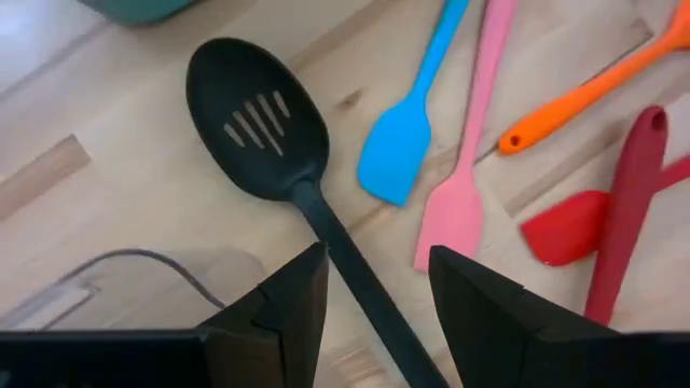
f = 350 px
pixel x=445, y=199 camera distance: 263mm
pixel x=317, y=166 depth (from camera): 233mm
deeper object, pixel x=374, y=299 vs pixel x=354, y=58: pixel x=354, y=58
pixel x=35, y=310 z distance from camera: 248mm
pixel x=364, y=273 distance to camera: 230mm
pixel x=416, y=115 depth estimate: 258mm
